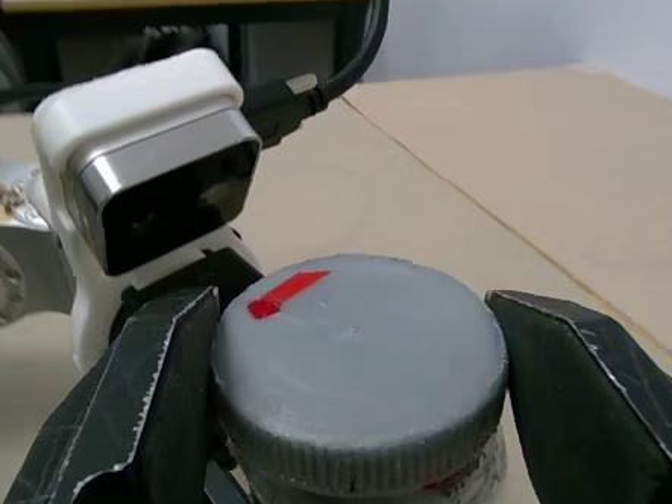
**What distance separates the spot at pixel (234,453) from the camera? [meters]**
0.095

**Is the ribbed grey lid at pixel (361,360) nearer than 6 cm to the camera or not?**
no

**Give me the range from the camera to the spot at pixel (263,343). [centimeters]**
9.4

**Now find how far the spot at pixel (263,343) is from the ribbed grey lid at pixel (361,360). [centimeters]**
1.6

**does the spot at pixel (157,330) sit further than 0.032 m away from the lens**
yes

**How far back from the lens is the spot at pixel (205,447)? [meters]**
0.088

